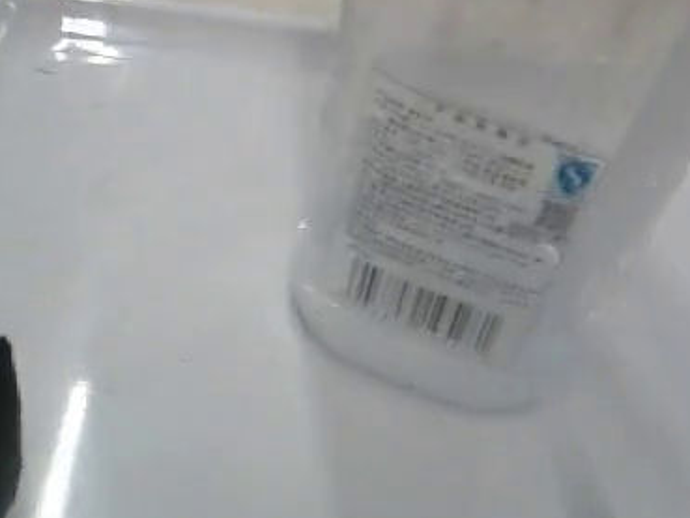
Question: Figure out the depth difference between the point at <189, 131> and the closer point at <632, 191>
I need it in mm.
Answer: 92 mm

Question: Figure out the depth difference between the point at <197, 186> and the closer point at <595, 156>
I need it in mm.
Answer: 84 mm

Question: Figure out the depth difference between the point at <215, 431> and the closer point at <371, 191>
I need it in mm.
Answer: 25 mm

